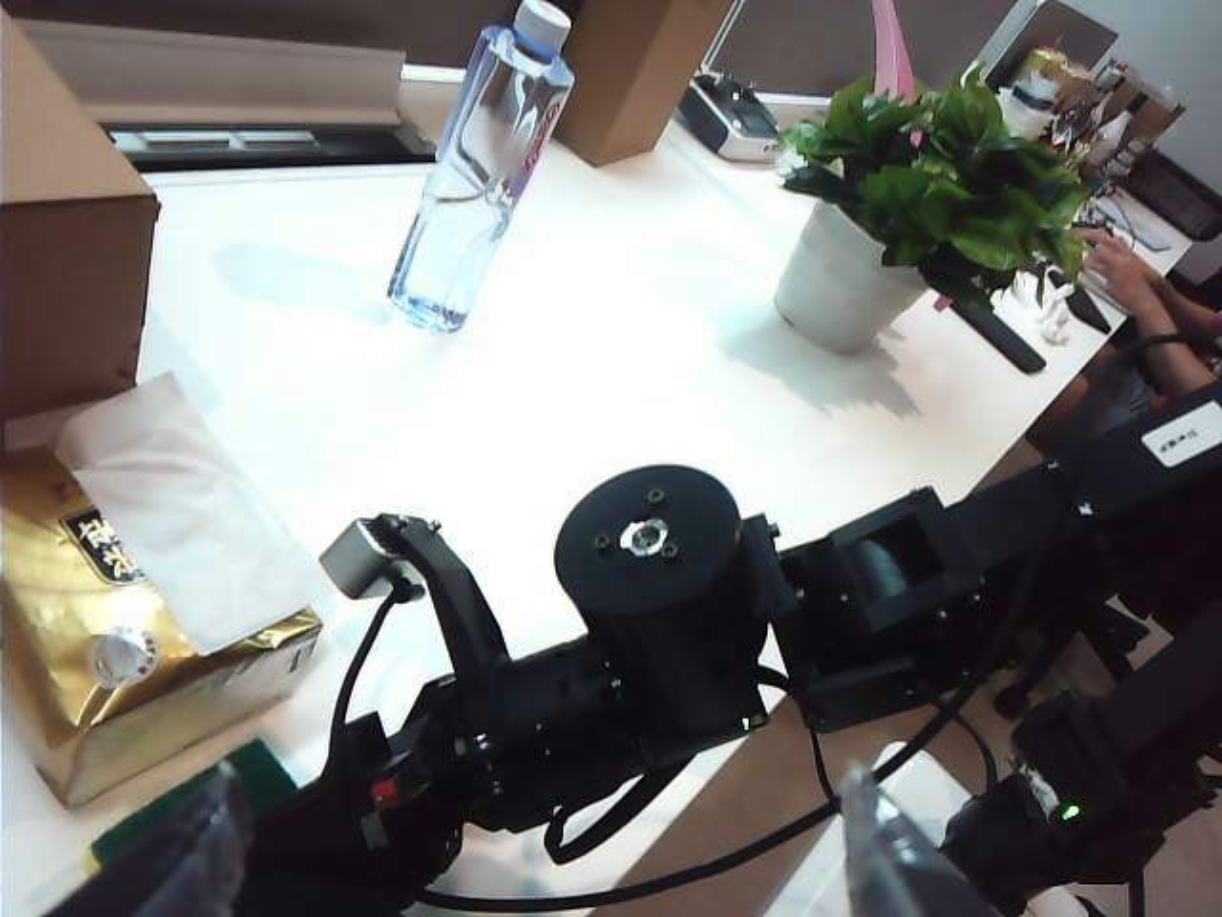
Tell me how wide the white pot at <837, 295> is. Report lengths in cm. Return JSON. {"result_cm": 12.3}
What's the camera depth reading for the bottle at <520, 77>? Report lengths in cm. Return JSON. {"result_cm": 52.1}
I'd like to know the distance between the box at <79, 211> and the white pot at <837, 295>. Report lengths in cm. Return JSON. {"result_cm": 70.6}
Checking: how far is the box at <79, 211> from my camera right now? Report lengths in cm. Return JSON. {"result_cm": 31.3}
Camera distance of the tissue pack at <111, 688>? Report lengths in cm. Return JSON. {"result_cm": 31.5}
